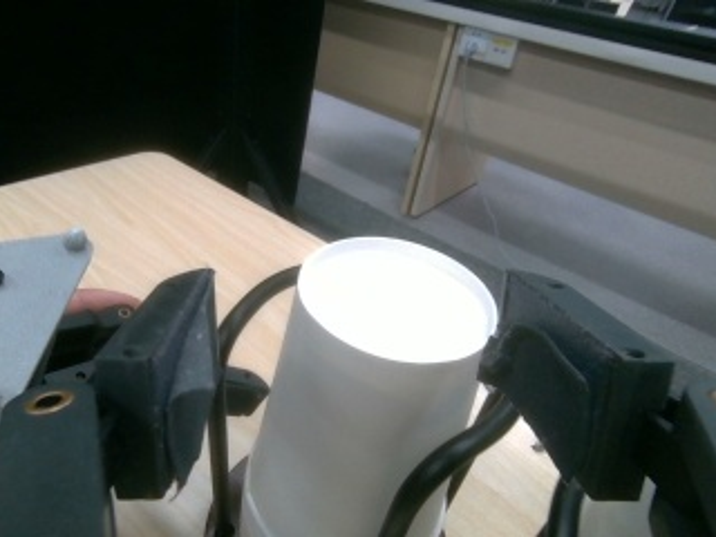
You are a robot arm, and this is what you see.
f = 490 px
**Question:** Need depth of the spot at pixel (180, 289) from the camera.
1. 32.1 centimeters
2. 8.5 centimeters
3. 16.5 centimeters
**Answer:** 2. 8.5 centimeters

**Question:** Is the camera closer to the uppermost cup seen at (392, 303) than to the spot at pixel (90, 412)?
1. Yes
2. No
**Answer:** 2. No

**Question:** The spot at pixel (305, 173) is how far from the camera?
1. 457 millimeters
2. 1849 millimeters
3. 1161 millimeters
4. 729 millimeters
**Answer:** 2. 1849 millimeters

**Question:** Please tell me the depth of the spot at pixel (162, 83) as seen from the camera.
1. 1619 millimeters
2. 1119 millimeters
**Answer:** 2. 1119 millimeters

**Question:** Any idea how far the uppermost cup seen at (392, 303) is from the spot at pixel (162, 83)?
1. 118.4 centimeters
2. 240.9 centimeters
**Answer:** 1. 118.4 centimeters

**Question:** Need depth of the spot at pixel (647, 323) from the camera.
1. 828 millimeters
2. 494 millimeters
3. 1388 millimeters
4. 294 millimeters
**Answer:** 3. 1388 millimeters

